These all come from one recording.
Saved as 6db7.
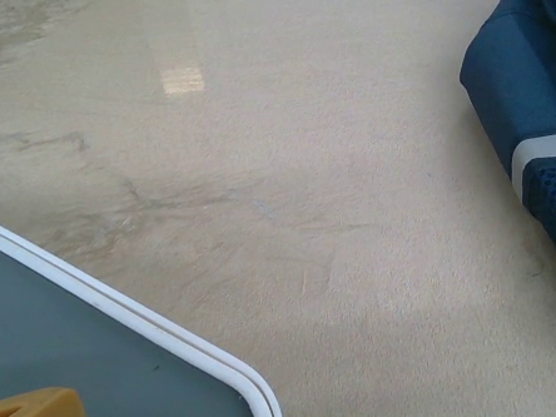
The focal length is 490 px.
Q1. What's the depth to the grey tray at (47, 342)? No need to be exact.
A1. It's roughly 117 millimetres from the lens.

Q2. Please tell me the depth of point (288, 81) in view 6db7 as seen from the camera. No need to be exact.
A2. Its depth is about 275 millimetres.

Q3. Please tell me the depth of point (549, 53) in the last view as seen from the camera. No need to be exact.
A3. 211 millimetres or so.

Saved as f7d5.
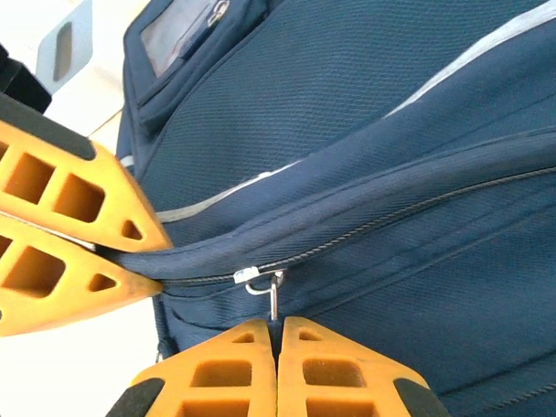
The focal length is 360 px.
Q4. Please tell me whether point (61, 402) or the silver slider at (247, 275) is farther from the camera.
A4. Point (61, 402) is further away.

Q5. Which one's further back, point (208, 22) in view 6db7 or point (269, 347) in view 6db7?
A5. It would be point (208, 22) in view 6db7.

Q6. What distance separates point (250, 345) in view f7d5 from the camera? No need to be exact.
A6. The depth is 76 millimetres.

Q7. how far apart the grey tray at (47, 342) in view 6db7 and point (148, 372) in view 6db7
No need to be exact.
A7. That's roughly 27 millimetres.

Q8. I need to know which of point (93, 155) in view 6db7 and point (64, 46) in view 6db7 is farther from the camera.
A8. Point (64, 46) in view 6db7, by depth.

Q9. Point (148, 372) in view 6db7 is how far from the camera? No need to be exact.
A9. Around 109 millimetres.

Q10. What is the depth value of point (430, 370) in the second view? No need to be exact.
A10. It's roughly 95 millimetres from the lens.

